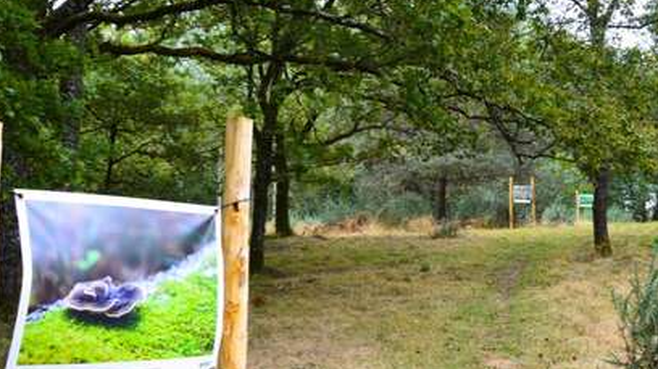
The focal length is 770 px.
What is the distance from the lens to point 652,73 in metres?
10.5

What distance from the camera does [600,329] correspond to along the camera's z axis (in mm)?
8147

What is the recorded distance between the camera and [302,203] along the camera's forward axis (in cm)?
2911

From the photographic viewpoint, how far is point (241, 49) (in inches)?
508

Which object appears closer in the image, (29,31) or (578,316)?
(29,31)

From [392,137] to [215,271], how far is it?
12348mm

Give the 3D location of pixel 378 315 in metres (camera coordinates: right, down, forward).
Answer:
(0.60, 1.60, 9.43)

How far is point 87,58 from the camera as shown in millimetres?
7014

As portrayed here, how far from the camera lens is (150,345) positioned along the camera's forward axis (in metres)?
3.12

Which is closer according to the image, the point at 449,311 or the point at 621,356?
the point at 621,356

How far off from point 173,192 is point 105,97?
228 centimetres

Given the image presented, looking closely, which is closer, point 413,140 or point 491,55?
point 491,55

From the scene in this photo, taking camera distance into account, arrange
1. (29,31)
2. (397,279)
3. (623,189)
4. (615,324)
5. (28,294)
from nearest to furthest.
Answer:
(28,294), (29,31), (615,324), (397,279), (623,189)

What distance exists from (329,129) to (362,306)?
29.8 ft

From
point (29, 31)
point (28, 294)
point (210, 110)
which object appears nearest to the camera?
point (28, 294)

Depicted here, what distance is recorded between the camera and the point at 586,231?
19.6 m

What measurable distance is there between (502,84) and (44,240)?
6.57m

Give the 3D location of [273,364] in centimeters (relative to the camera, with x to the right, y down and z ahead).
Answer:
(-51, 165, 705)

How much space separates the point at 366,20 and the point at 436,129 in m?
1.59

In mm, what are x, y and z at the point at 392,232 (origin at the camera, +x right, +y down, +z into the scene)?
(1671, 1268, 20186)

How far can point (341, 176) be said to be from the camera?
19369 millimetres

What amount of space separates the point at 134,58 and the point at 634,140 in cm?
888

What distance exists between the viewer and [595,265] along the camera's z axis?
1239 cm
